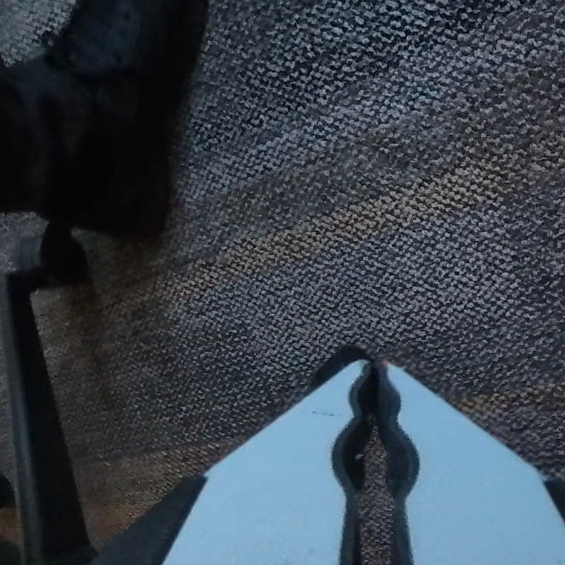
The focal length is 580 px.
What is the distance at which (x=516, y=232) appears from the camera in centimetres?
49.4

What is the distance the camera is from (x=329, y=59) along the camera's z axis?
0.57 metres

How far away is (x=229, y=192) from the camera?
25.15 inches

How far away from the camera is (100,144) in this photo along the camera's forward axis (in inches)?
23.90

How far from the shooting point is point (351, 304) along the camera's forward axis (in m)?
0.58

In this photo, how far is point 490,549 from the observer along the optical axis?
0.237 ft

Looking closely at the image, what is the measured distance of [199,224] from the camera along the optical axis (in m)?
0.66

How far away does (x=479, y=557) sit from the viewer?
7.1cm

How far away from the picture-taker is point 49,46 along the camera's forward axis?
640 mm
